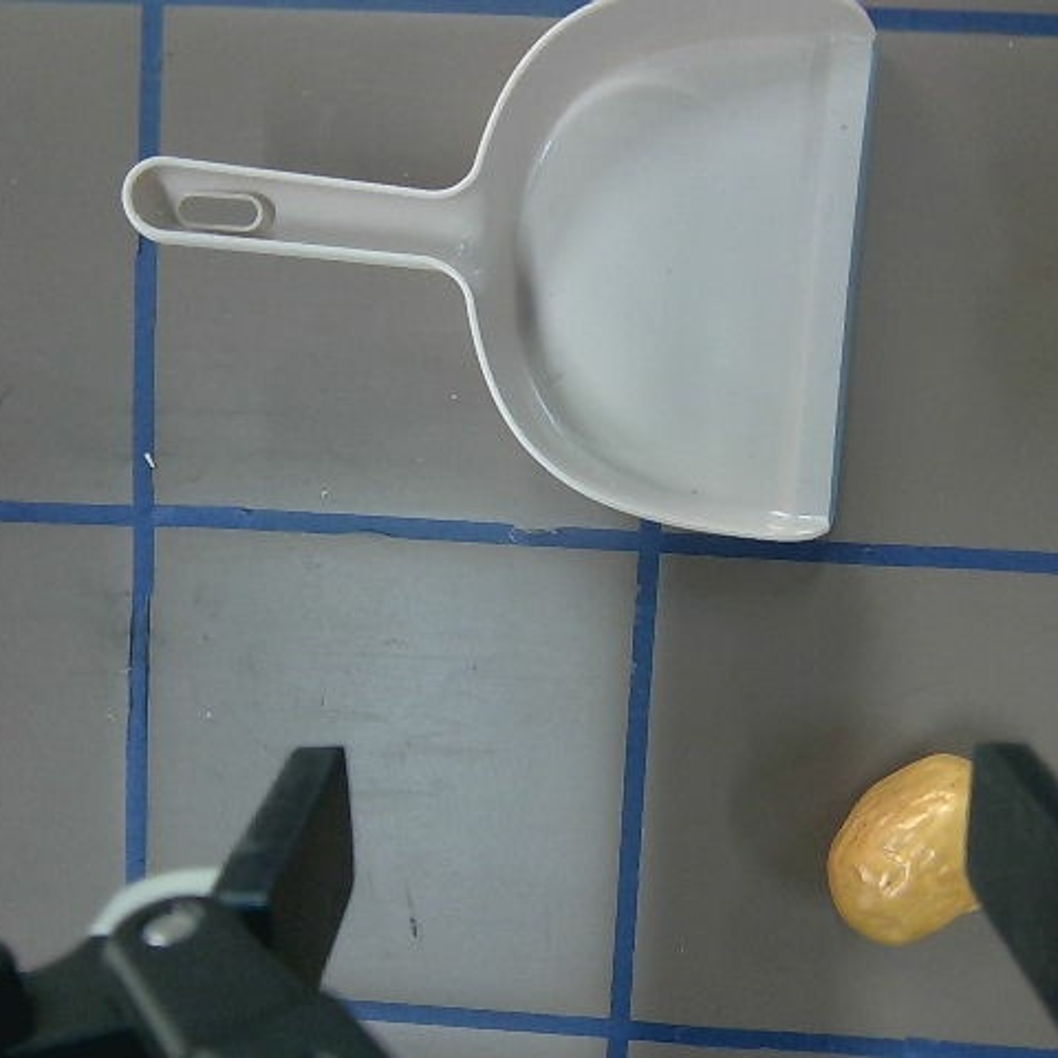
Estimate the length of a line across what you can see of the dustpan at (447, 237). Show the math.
Actual size ≈ 30.0 cm
Edges: (124, 209), (855, 274)
Size in the image = √((855 − 124)² + (274 − 209)²) = 734 px
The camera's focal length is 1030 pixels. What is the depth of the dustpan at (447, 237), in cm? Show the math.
Distance from the camera = focal length × actual size / size in the image = 1030 × 30.0 / 734 = 42.1 cm
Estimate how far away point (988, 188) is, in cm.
46.1
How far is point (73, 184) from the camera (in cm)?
47.9
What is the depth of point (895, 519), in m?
0.474
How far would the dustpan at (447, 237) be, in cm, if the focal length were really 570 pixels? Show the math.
Distance from the camera = focal length × actual size / size in the image = 570 × 30.0 / 734 = 23.3 cm
